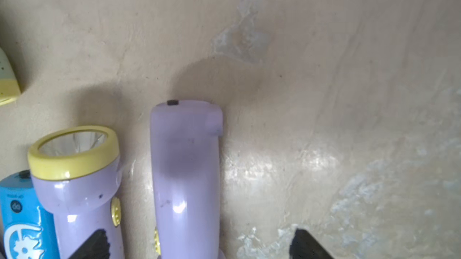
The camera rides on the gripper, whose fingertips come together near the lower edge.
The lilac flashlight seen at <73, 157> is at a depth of 12.1 cm.
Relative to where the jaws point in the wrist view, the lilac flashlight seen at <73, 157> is 1.4 cm up.
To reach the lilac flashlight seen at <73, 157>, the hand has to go left.
